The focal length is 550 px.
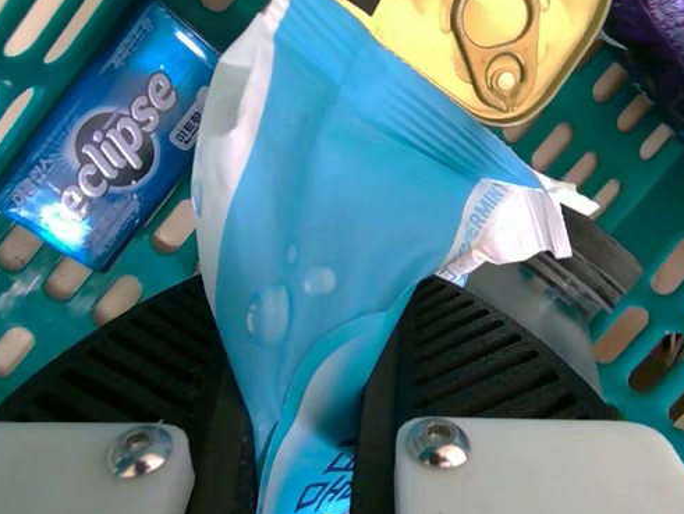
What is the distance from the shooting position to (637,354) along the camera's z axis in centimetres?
19.4

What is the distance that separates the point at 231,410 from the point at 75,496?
0.025 meters

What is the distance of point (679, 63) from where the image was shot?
0.529 feet

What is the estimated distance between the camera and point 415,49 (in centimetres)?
13.9

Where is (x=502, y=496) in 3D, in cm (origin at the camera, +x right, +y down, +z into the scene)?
(1.8, 2.7, 6.2)

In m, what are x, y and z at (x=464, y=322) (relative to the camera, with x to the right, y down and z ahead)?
(0.023, 0.012, 0.104)

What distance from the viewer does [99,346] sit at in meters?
0.093

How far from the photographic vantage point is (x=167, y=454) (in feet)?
0.222

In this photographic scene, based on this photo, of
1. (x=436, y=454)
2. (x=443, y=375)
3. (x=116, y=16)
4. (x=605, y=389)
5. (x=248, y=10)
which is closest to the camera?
(x=436, y=454)

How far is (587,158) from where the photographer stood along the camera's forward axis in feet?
0.709

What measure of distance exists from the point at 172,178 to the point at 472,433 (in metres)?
0.125

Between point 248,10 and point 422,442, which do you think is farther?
point 248,10

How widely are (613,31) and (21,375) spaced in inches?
9.18

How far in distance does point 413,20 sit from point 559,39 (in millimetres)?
43

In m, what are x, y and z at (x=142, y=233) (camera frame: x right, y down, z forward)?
(-0.068, -0.008, 0.189)

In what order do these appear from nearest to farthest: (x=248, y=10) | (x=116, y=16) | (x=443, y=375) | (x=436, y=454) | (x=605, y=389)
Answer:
(x=436, y=454), (x=443, y=375), (x=116, y=16), (x=248, y=10), (x=605, y=389)

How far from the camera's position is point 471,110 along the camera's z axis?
0.146m

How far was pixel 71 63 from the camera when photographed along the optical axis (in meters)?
0.144

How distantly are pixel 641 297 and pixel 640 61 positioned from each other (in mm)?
87

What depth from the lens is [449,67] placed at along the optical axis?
142 millimetres

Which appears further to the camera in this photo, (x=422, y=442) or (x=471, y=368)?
(x=471, y=368)

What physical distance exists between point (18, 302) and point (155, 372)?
0.130 m
